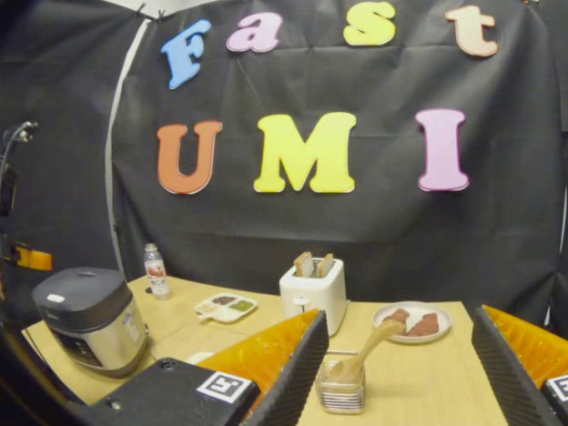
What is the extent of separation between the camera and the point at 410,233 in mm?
852

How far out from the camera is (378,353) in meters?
0.551

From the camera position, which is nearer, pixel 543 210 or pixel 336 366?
pixel 336 366

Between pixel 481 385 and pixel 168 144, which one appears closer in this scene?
pixel 481 385

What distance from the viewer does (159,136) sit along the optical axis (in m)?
1.128

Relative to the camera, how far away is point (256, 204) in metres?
1.028

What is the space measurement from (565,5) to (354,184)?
1189 millimetres

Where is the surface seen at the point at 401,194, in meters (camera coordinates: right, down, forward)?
(0.366, -0.066, 0.856)

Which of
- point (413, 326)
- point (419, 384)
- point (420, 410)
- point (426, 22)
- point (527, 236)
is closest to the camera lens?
point (420, 410)

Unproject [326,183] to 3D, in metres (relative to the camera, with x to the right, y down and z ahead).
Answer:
(0.138, -0.110, 0.951)

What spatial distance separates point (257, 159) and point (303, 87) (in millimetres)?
335

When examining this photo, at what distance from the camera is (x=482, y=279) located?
77.9 cm

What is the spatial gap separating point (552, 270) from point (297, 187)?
976 millimetres

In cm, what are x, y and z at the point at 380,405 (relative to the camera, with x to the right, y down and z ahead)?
(12.2, 37.7, 38.1)

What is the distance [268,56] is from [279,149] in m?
0.438

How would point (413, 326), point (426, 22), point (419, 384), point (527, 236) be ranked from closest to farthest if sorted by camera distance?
point (419, 384) → point (413, 326) → point (527, 236) → point (426, 22)

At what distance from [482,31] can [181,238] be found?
1.486 metres

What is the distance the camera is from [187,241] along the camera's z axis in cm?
110.8

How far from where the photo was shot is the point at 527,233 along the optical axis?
708 millimetres

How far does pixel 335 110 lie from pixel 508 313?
3.418 ft

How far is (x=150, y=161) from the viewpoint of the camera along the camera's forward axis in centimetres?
113.9

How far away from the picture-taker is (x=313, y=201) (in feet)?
3.162

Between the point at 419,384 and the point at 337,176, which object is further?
the point at 337,176
